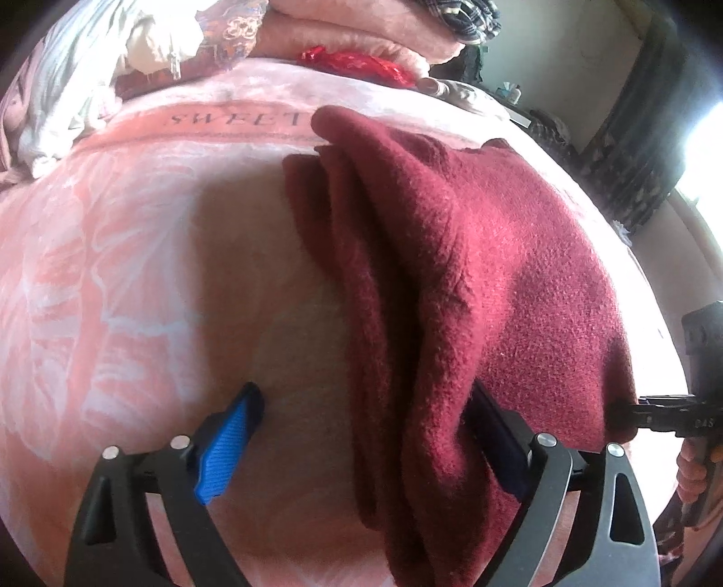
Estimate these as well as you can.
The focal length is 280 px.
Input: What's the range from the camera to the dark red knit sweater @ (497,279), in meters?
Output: 0.120m.
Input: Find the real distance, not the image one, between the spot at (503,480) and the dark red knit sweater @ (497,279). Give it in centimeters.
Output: 8.9cm.
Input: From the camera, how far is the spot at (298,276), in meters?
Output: 0.152m.
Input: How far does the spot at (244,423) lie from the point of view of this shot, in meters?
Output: 0.092m.
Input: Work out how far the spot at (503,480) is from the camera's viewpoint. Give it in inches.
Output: 2.6in.
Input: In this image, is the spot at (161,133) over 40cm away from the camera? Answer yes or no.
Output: No.
